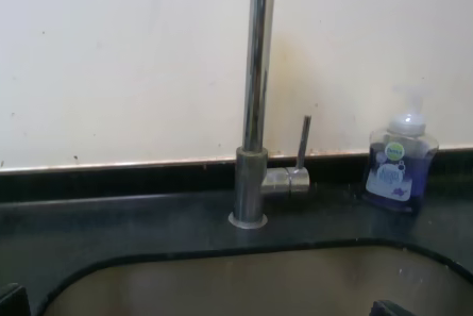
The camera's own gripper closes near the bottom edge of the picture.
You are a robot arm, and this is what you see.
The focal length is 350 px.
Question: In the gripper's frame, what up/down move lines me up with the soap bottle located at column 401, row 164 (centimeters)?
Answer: Move 9.5 centimeters down.

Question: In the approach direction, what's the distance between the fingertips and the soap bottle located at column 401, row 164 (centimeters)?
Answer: Approx. 31.7 centimeters.

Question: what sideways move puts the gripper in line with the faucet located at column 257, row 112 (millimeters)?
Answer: 57 millimeters to the right or so.

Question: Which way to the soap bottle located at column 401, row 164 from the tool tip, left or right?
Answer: Looks like right.

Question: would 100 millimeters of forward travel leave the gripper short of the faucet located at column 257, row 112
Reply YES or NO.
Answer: YES.

